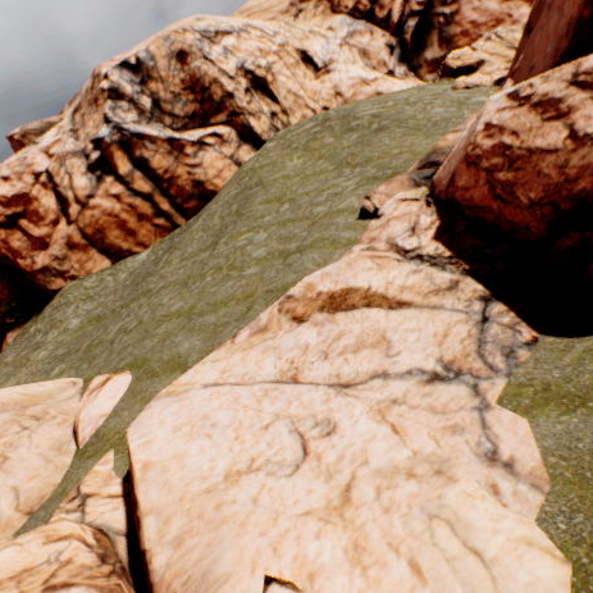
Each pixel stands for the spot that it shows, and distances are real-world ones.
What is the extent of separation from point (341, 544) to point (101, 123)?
3650 centimetres

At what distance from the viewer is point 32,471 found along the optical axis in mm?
10350

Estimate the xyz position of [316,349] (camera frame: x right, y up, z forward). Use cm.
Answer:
(46, -126, 952)

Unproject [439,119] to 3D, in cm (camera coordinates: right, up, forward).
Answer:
(832, 1017, 2539)

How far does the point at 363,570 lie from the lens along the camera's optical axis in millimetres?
5163

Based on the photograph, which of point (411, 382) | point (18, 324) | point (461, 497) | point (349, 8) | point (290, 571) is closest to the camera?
point (290, 571)

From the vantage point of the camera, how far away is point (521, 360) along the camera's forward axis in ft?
27.3

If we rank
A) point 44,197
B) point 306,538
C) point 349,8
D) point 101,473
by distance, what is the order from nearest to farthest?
point 306,538 < point 101,473 < point 44,197 < point 349,8

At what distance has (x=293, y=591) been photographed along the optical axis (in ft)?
15.6

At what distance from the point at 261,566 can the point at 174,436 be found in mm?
3339

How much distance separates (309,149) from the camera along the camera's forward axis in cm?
2883

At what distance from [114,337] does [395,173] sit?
15159mm

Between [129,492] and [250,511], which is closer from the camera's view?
[250,511]

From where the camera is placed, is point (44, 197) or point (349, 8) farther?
point (349, 8)

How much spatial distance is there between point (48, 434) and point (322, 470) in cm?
1012

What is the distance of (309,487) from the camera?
6493mm

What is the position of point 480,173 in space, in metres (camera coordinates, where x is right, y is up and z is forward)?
(4.23, 2.77, 9.93)

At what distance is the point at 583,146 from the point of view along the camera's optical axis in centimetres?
844

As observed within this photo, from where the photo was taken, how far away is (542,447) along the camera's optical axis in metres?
6.48

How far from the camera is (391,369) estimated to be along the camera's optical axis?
28.3 feet

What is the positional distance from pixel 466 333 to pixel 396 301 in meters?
1.71

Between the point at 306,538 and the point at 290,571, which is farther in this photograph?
the point at 306,538

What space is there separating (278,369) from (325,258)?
5900 mm
